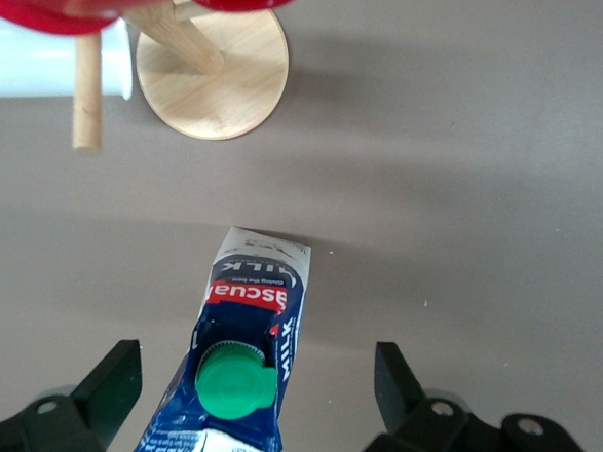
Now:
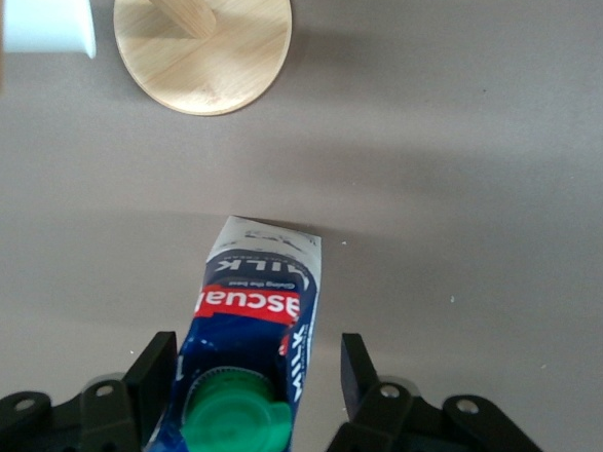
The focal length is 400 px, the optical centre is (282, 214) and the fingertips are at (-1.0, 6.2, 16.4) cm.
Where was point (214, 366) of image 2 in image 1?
[220, 340]
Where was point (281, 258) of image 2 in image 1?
[274, 262]
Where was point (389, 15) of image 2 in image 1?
[372, 59]
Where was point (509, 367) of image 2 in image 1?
[476, 364]
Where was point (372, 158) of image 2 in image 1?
[356, 179]
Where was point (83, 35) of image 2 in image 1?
[123, 86]
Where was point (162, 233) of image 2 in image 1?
[172, 241]
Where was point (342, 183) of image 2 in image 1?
[330, 200]
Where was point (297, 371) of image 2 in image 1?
[286, 356]
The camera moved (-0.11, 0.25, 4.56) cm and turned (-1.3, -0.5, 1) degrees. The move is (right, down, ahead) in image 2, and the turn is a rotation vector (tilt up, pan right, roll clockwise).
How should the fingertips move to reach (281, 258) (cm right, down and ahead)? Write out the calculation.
Match in image 1: (274, 262)
Lens distortion: small
With the camera's turn undone = (274, 262) rotated by (1.3, 0.5, -1) degrees = (278, 253)
Disparity in y = 253 - 258 = -5 px, too small to triangulate
Depth by eye ≈ 20.9 cm
Right of the camera = (x - centre x) · depth / focal length = (281 - 282) · 20.9 / 400 = -0.1 cm
Down from the camera = (y - centre y) · depth / focal length = (258 - 214) · 20.9 / 400 = 2.3 cm
From the fingertips = (right, down, depth) - fingertips = (-0.1, 2.3, 20.9) - (-1.0, 6.2, 16.4) = (0.9, -3.9, 4.5) cm
Between the fingers? no
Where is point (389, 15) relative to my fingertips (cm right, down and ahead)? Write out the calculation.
Match in image 1: (372, 59)
Lens distortion: small
With the camera's turn undone = (372, 59) rotated by (1.3, 0.5, -1) degrees = (374, 47)
Disparity in y = 47 - 15 = 32 px
Pixels from centre = 47 - 214 = -167 px
Depth = (focal length · move down - pixels from centre · move ahead) / disparity = (400 · 0.25 - (-167) · 4.56) / 32 = (100 - (-761.52)) / 32 = 861.52 / 32 = 26.9 cm
Right of the camera ≈ 7.3 cm
Down from the camera ≈ -13.5 cm
From the fingertips = (right, down, depth) - fingertips = (7.3, -13.5, 26.9) - (-1.0, 6.2, 16.4) = (8.3, -19.7, 10.5) cm
Between the fingers? no
